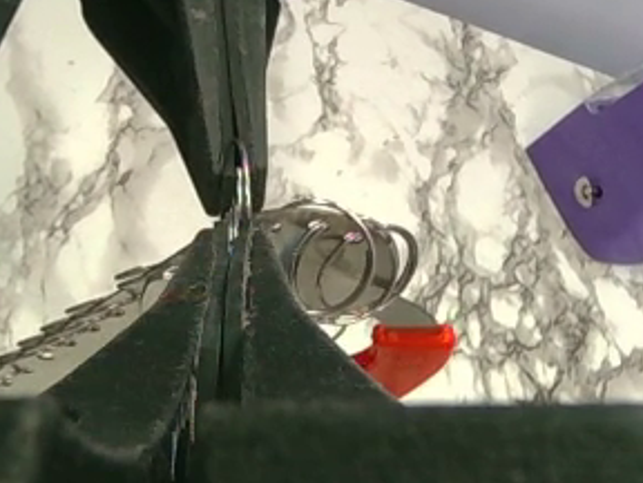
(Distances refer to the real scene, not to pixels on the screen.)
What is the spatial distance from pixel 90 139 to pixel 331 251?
38.6cm

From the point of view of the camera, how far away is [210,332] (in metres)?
0.10

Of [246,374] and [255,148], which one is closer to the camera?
[246,374]

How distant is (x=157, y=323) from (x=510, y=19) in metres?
0.75

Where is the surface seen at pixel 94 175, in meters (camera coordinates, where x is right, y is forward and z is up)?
(-0.136, 0.518, 0.040)

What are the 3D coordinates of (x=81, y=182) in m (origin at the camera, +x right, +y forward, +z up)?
(-0.142, 0.511, 0.035)

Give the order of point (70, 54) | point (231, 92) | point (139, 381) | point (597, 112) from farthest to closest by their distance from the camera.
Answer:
point (597, 112) > point (70, 54) > point (231, 92) > point (139, 381)

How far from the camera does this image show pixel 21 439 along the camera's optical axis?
0.04 m

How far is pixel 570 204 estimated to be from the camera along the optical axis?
2.139 ft

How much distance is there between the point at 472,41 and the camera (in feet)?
2.45

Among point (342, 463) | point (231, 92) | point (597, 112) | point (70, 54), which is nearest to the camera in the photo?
point (342, 463)

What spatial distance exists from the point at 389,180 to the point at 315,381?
53.0cm

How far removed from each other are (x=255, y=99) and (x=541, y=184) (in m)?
0.53

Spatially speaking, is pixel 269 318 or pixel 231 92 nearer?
pixel 269 318

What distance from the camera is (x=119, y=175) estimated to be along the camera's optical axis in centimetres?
52.5

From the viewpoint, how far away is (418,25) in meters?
0.73

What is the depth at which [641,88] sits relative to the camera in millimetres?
595

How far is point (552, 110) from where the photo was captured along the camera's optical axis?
731 millimetres

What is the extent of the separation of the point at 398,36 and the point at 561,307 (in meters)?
0.25

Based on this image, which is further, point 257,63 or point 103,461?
point 257,63

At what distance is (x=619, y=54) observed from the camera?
2.712 feet

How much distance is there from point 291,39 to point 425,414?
64.2 cm

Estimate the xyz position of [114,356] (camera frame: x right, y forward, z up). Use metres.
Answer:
(-0.022, 0.093, -0.012)
